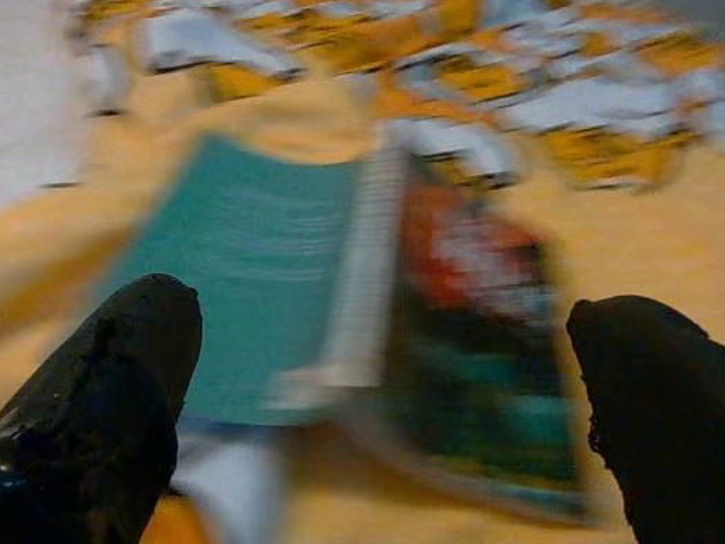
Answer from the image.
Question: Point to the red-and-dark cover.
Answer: <481, 346>

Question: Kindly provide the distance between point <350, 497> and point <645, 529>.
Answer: 15.9 centimetres

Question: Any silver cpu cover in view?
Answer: no

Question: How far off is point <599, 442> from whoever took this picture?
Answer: 9.6 centimetres

